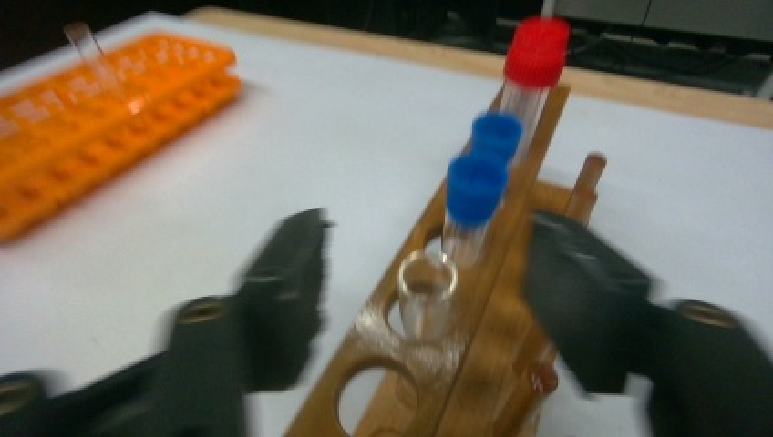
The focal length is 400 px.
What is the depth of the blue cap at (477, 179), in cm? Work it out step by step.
Physical size ≈ 2.0 cm
Edge pixels: (477, 153), (477, 224)
Apparent size = 224 - 153 = 71 px
Distance from the camera = focal length × physical size / apparent size = 400 × 2.0 / 71 = 11.3 cm
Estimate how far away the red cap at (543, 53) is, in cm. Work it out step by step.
Physical size ≈ 1.9 cm
Edge pixels: (511, 48), (563, 56)
Apparent size = √((563 - 511)² + (56 - 48)²) = 53 px
Distance from the camera = focal length × physical size / apparent size = 400 × 1.9 / 53 = 14.3 cm
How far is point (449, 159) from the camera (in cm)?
31.3
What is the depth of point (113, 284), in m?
0.244
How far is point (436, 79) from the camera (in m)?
0.406
